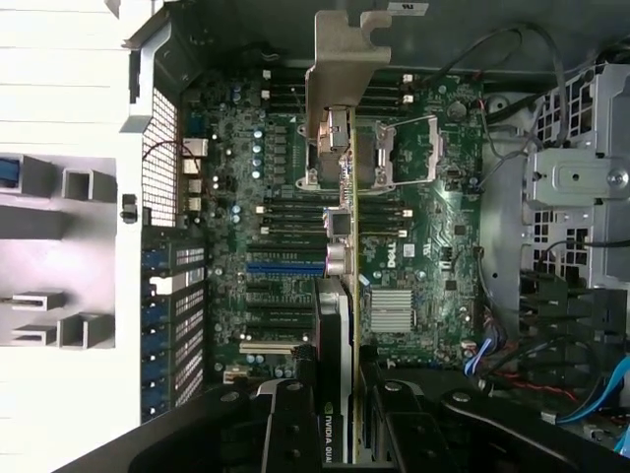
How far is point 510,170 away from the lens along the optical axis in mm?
422

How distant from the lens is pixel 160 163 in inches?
12.91

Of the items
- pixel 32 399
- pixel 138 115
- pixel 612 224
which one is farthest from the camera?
pixel 32 399

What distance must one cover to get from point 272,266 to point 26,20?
37.9cm

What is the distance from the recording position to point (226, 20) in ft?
1.04

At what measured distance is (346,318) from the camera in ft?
0.45

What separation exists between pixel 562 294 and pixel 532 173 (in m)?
0.11

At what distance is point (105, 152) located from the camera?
42.2 centimetres

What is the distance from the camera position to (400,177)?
408mm

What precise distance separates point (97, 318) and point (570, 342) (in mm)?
452

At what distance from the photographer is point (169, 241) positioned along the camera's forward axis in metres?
0.30

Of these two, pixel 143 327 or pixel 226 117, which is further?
pixel 226 117

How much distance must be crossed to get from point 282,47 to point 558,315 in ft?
1.16

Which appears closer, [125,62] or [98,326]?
[125,62]

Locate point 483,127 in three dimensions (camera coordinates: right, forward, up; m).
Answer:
(0.180, 0.409, 0.121)

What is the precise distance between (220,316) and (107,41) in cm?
32.3

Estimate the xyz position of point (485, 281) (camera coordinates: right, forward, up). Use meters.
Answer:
(0.188, 0.422, -0.044)

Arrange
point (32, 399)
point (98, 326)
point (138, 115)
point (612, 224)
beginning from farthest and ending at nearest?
point (32, 399), point (98, 326), point (612, 224), point (138, 115)

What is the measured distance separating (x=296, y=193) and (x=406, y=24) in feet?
0.60

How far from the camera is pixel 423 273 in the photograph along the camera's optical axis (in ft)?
1.34

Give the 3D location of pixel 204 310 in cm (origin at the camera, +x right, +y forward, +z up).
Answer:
(-11.3, 40.0, -7.2)

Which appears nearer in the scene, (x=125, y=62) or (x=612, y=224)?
(x=125, y=62)

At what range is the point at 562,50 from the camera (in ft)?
1.15
